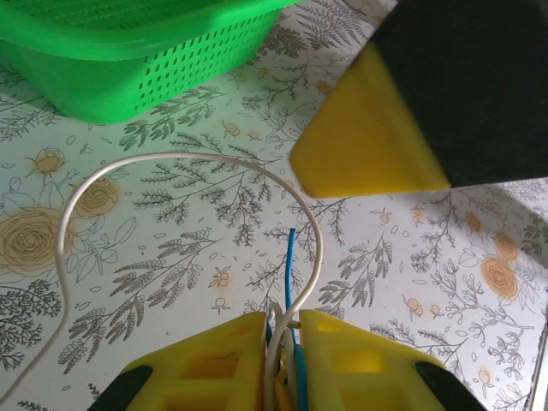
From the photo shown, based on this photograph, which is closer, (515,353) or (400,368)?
(400,368)

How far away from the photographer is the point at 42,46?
0.14 m

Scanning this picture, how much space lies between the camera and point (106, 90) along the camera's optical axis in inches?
7.91

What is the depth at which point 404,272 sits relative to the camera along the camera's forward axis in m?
0.27

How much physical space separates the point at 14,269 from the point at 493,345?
33.0 centimetres

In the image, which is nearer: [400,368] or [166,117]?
[400,368]

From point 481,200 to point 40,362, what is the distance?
387 millimetres

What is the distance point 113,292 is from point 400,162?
0.583 ft

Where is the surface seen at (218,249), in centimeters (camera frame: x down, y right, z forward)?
(2.9, -3.9, 22.4)

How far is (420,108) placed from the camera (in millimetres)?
69

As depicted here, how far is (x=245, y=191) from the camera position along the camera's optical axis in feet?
0.83

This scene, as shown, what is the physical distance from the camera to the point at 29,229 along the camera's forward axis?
191mm

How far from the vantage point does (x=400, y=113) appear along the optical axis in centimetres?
7.0

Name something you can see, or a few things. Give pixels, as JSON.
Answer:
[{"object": "cables", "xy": [288, 261]}]

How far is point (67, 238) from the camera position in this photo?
0.20 metres

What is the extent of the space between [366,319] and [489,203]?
0.21m

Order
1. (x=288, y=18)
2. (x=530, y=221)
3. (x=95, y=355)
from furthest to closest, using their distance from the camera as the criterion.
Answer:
(x=288, y=18) → (x=530, y=221) → (x=95, y=355)

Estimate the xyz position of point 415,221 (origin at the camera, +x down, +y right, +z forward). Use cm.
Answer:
(1.4, 12.4, 29.8)
